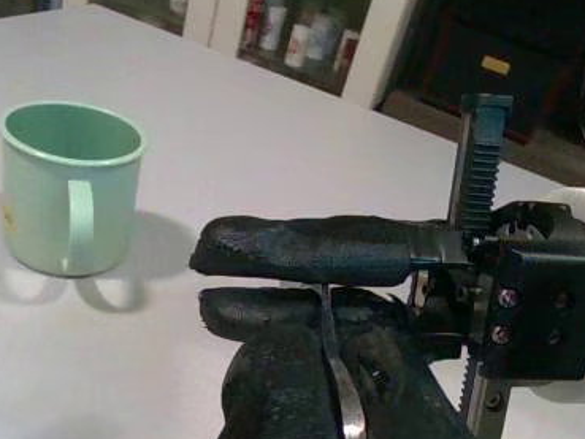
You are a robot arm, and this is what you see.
Actual length of the green mug at <51, 236>, please. Reply in plain English. -> It's 10.7 cm long.
how wide the green mug at <51, 236> is? Reply in plain English. -> It measures about 7.5 cm.
How far is the green mug at <51, 236> from where the picture was taken? Reply in plain English. -> 37.0 cm.
